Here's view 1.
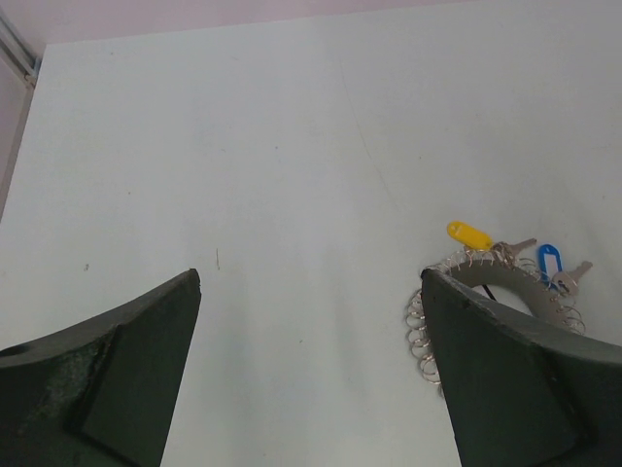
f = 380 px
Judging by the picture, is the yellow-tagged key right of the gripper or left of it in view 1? right
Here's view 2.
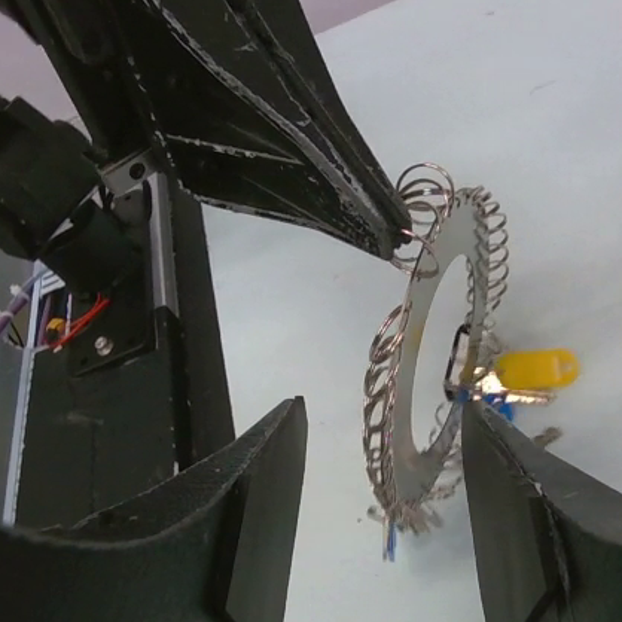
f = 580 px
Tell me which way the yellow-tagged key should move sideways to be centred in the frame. left
